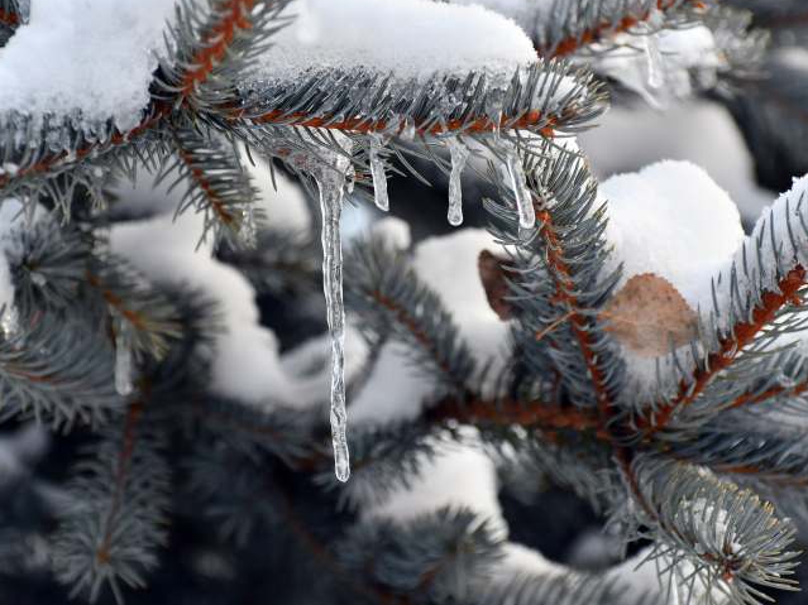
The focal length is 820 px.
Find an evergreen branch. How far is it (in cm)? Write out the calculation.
Location: (711, 529)
Opposite edges: (627, 473), (793, 584)
Span in pixels = √((793 − 627)² + (584 − 473)²) = 200 px
Real span ≈ 9.0 cm
Distance = focal length × real span / span in pixels = 820 × 9.0 / 200 = 36.9 cm
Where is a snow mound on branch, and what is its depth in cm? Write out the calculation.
Location: (390, 35)
Opposite edges: (281, 30), (534, 48)
Span in pixels = √((534 − 281)² + (48 − 30)²) = 254 px
Real span ≈ 10.7 cm
Distance = focal length × real span / span in pixels = 820 × 10.7 / 254 = 34.5 cm
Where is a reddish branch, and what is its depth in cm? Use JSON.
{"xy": [760, 318], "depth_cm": 37.8}
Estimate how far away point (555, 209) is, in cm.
36.3
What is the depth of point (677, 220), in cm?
46.6
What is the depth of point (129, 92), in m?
0.338
